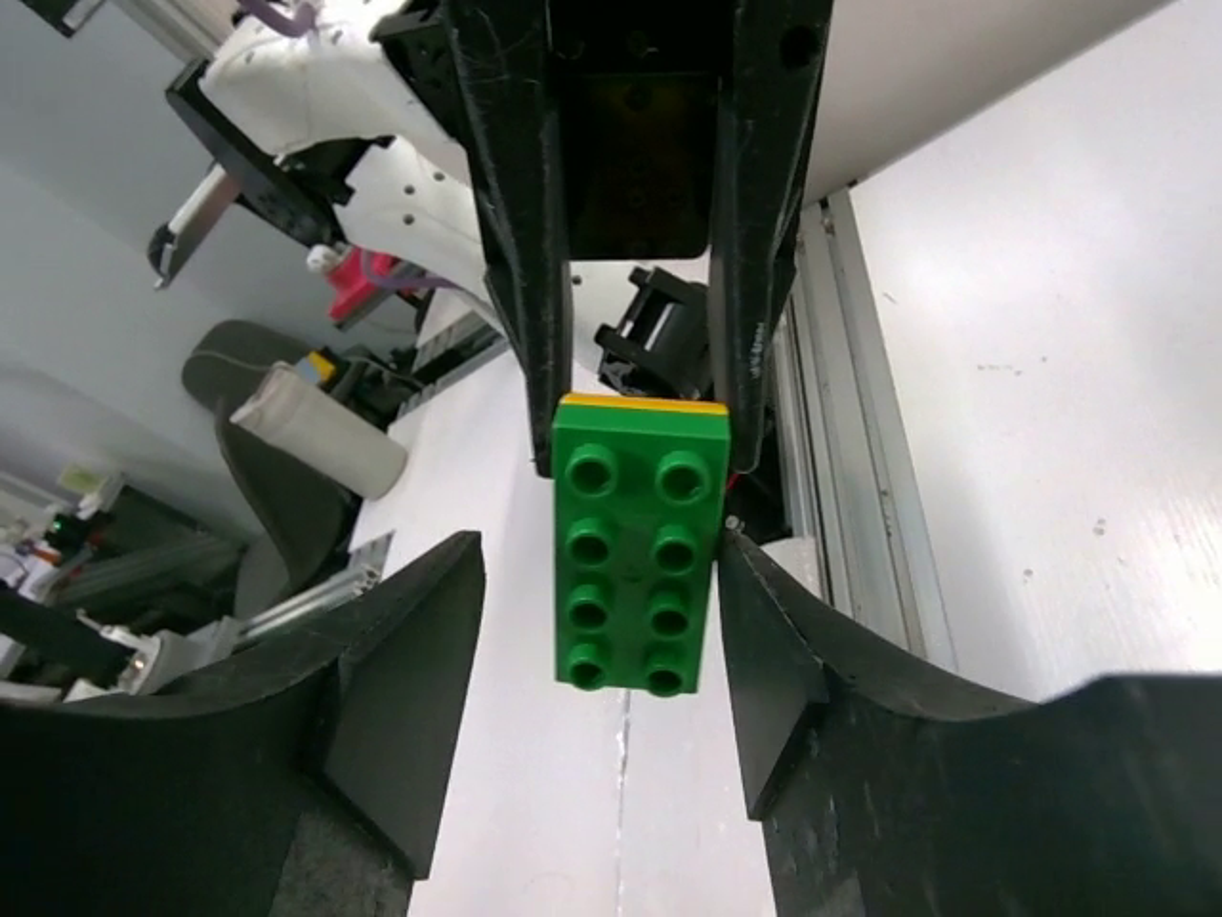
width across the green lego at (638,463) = 3 cm.
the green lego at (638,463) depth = 13 cm.
